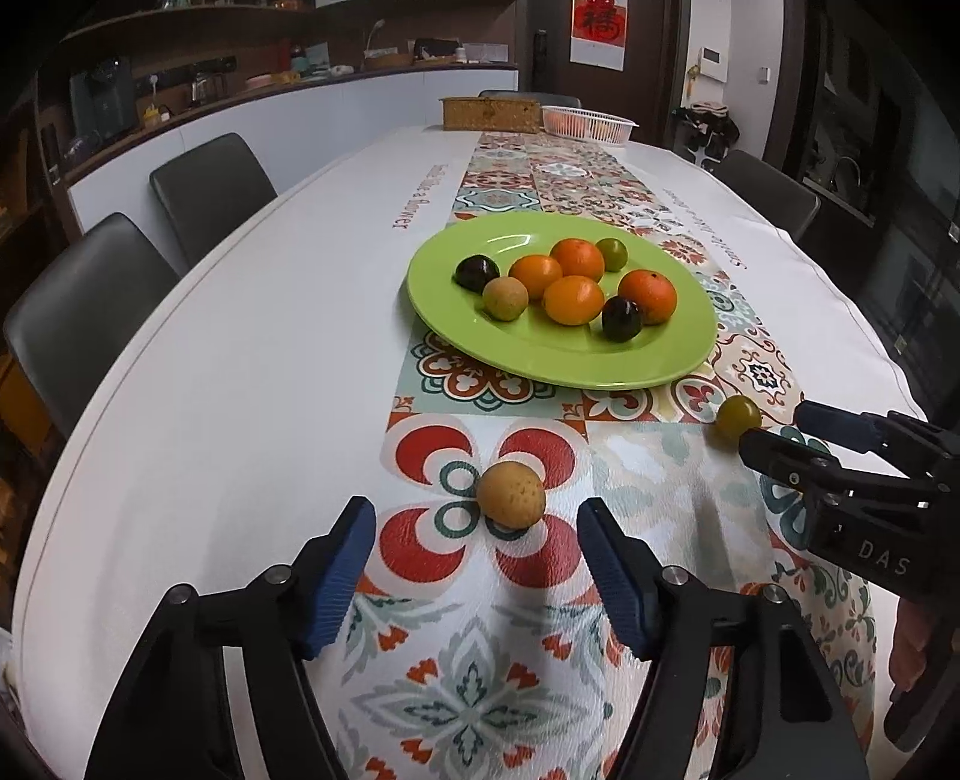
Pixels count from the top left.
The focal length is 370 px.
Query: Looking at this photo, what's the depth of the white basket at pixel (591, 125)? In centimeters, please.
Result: about 69.3 centimeters
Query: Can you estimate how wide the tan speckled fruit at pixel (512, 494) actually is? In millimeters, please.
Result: about 27 millimeters
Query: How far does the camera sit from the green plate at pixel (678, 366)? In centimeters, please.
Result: about 17.9 centimeters
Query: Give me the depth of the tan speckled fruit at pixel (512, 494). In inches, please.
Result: about 5.3 inches
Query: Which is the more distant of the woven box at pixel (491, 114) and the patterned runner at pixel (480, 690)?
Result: the woven box
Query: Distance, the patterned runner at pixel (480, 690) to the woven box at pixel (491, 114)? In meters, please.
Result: about 1.055 meters
